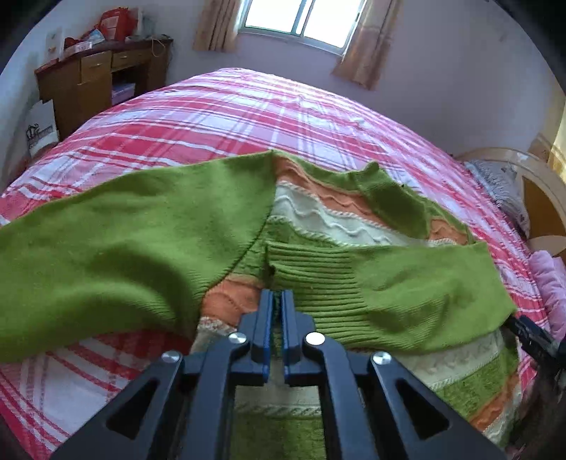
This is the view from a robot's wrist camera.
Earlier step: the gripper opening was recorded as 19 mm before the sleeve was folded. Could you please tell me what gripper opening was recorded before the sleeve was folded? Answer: The recorded gripper opening was 19 mm.
How far does the bed at 219,117 lie from the point of view of this shot in cm? Roughly is fine. Answer: roughly 28 centimeters
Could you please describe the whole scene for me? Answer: A green sweater with orange and white bands lies on a bed covered with a red and white plaid cloth, with one sleeve folded across its front. Dark gripper fingers reach in from the bottom of the view and meet the sweater near the folded cuff. Behind the bed are a wooden desk with items on it, a window and light curtains.
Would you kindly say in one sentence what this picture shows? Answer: A dark robotic gripper is at the cuff of a green, orange and white sweater laid out on a plaid-covered bed.
How far off is the small green sweater at 318,219 from whoever took this picture in cm? Roughly is fine. Answer: roughly 17 centimeters
how far between the bed at 219,117 and the small green sweater at 318,219
Answer in cm. Roughly is fine. Answer: roughly 23 centimeters
What is the distance between the camera and the point at 172,325 in cm? Roughly is fine. Answer: roughly 9 centimeters
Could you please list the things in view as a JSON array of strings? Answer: ["sweater", "bed", "plaid bed cover", "gripper", "wooden desk", "window", "curtains", "pillow"]
